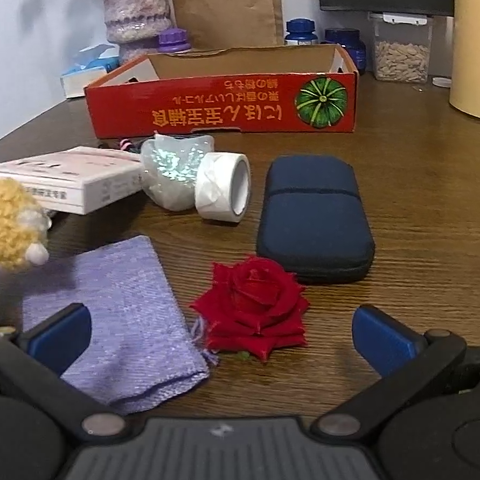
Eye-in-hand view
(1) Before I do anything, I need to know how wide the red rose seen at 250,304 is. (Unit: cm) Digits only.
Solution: 5.2
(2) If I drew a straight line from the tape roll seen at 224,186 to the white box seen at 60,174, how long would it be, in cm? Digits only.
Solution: 11.1
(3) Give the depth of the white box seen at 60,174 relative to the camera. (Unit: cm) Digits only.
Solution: 23.9
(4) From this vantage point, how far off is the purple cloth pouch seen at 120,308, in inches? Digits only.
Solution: 9.2
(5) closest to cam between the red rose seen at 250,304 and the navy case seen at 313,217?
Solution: red rose
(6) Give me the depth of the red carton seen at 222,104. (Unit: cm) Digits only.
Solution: 45.2
